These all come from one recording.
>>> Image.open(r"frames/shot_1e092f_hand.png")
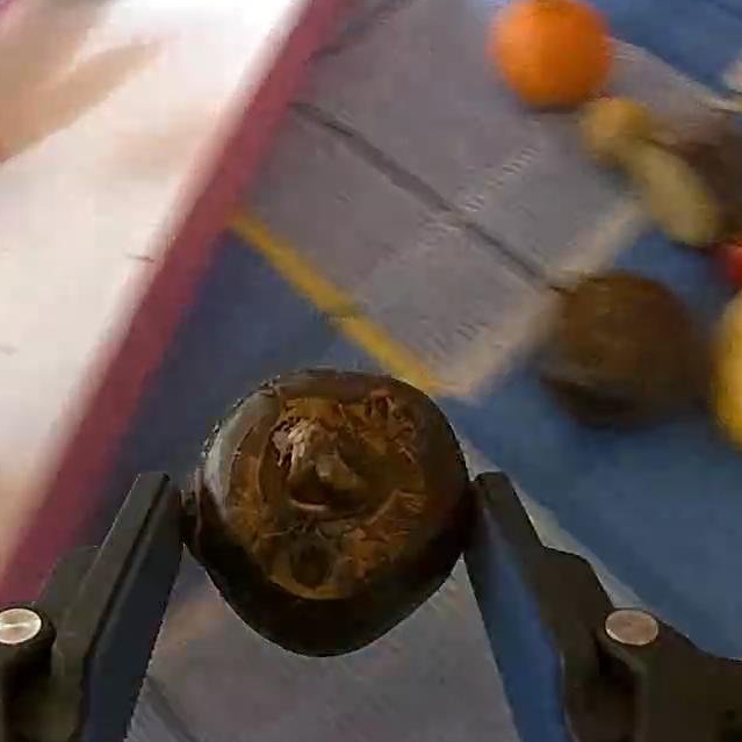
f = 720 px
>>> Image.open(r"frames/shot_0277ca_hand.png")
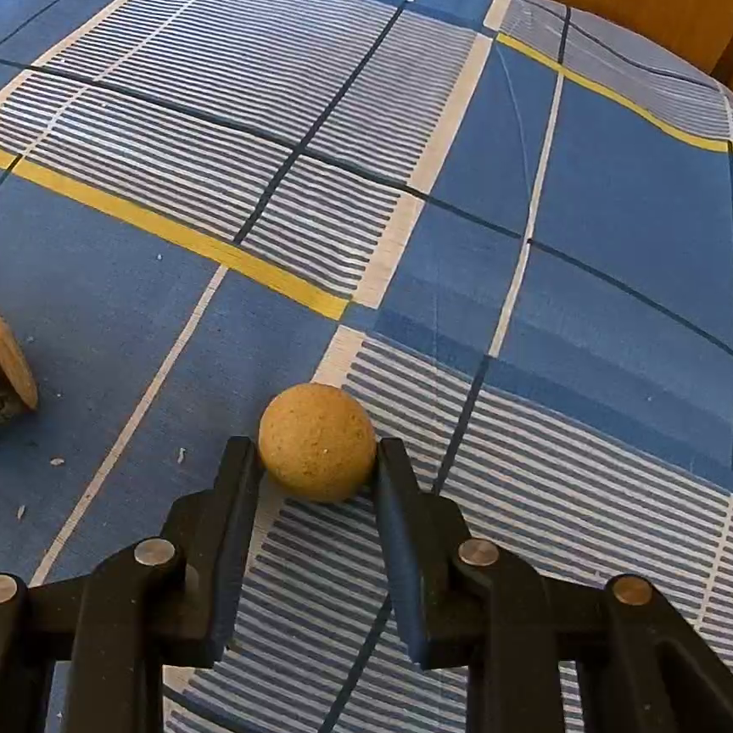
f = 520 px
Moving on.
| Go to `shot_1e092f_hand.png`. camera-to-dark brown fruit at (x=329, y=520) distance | 10.6cm |
